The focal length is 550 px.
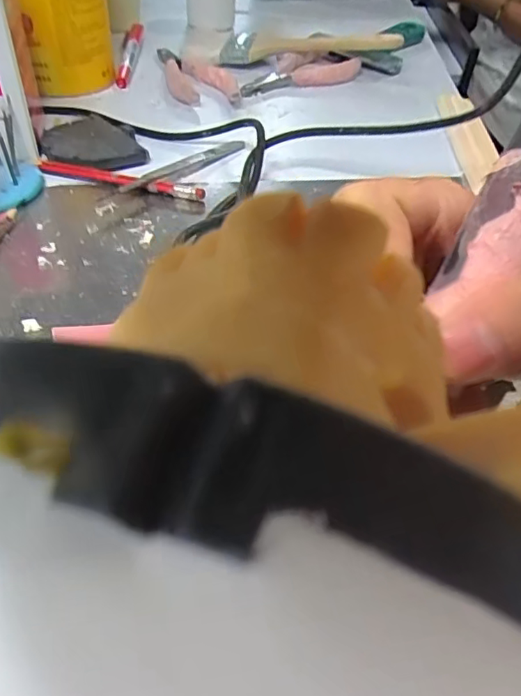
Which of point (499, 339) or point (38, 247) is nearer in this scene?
point (499, 339)

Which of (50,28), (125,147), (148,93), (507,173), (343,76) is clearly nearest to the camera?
(507,173)

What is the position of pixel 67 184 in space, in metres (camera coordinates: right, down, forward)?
(-0.122, -0.103, 0.345)

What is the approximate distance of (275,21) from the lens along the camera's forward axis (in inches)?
25.59

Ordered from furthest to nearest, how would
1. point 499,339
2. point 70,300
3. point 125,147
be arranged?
point 125,147, point 70,300, point 499,339

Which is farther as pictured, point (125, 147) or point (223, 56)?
point (223, 56)

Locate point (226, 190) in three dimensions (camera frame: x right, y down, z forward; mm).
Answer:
(-22, -101, 353)

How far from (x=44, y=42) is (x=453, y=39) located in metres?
1.03

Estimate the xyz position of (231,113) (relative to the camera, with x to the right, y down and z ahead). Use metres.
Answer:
(-0.024, -0.191, 0.448)

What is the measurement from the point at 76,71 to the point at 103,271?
244mm

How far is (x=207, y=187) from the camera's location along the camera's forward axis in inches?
13.82

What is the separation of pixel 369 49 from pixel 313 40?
55 mm

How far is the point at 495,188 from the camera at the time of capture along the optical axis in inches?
6.12

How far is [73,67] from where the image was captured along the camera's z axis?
1.422ft

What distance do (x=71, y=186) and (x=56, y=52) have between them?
0.15 metres

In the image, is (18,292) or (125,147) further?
(125,147)

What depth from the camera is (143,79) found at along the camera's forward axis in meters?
0.48

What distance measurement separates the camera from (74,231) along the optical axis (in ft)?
1.01

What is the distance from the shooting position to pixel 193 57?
48.9cm

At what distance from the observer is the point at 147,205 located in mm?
335

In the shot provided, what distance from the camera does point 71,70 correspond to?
43.5 cm

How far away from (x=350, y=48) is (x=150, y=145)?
241 mm

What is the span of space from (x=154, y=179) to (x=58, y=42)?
0.17 m
